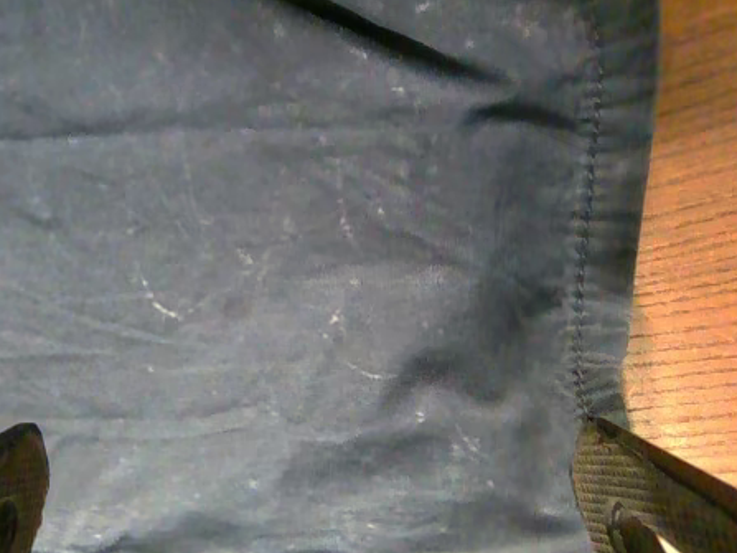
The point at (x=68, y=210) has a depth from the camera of 17.0 centimeters.
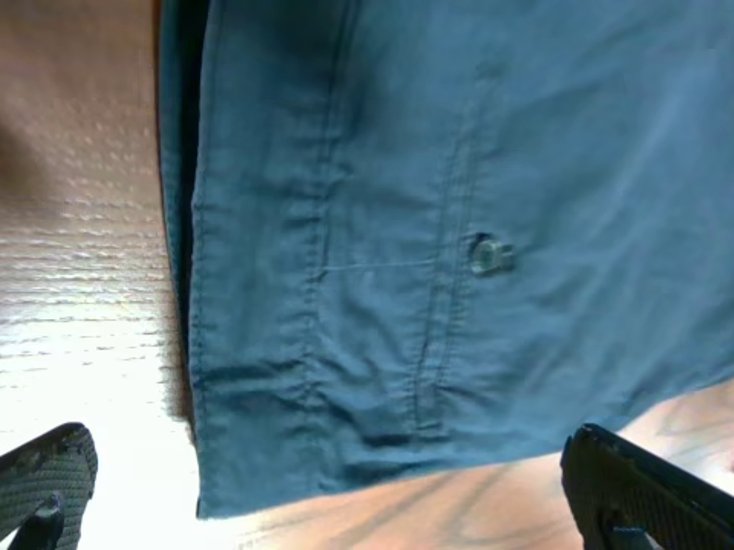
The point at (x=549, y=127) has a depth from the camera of 21.2 centimeters.
